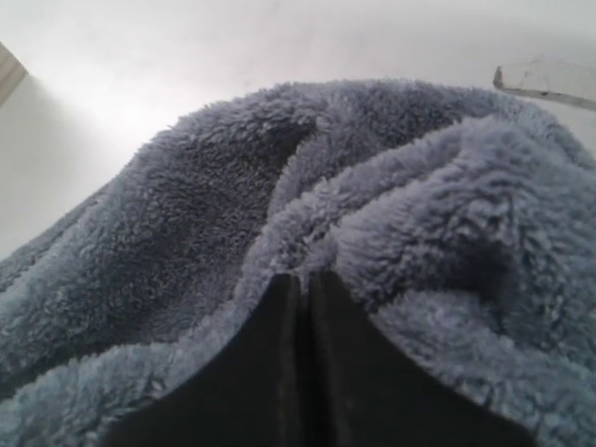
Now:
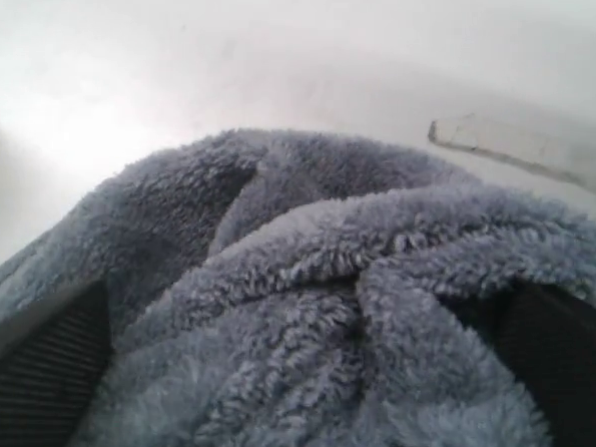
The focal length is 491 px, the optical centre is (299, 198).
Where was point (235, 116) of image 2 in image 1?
[287, 69]
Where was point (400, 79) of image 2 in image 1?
[461, 22]
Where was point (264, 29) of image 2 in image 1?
out of view
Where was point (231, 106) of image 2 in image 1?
[282, 59]
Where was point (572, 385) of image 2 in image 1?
on the gripper
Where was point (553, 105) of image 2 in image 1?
out of view
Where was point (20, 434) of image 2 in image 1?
on the gripper
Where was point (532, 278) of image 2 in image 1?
moved
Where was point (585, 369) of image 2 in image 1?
on the gripper
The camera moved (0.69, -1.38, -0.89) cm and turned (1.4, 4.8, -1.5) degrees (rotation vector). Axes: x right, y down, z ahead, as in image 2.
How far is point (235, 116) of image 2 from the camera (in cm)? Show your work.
In image 1: (287, 69)
Lens distortion: small
With the camera's turn undone = (287, 69) rotated by (-1.4, -4.8, 1.5) degrees = (249, 80)
Shift in y = 80 − 116 = -36 px
Pixels from centre = 80 − 198 = -118 px
Depth = (focal length × move down − pixels from centre × move ahead) ÷ shift = (491 × (-1.38) − (-118) × (-0.89)) ÷ (-36) = (-677.58 − 105.02) ÷ (-36) = -782.6 ÷ (-36) = 21.7 cm
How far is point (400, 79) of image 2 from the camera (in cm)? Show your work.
In image 1: (461, 22)
Lens distortion: small
With the camera's turn undone = (461, 22) rotated by (-1.4, -4.8, 1.5) degrees = (420, 43)
Shift in y = 43 − 79 = -36 px
Pixels from centre = 43 − 198 = -155 px
Depth = (focal length × move down − pixels from centre × move ahead) ÷ shift = (491 × (-1.38) − (-155) × (-0.89)) ÷ (-36) = (-677.58 − 137.95) ÷ (-36) = -815.53 ÷ (-36) = 22.7 cm
